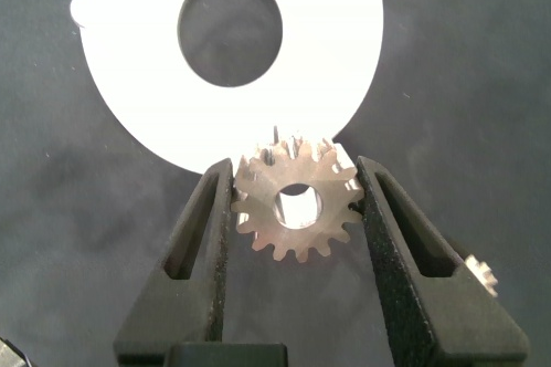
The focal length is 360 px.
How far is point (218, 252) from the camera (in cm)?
8.2
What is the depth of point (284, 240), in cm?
11.4
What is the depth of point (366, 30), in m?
0.166
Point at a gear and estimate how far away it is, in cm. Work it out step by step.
Location: (295, 222)
Opposite edges: (238, 194), (349, 204)
Span in pixels = √((349 − 238)² + (204 − 194)²) = 111 px
True span ≈ 3.4 cm
Distance = focal length × true span / span in pixels = 360 × 3.4 / 111 = 11.0 cm
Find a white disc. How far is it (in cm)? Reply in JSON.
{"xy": [202, 123], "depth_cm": 18.0}
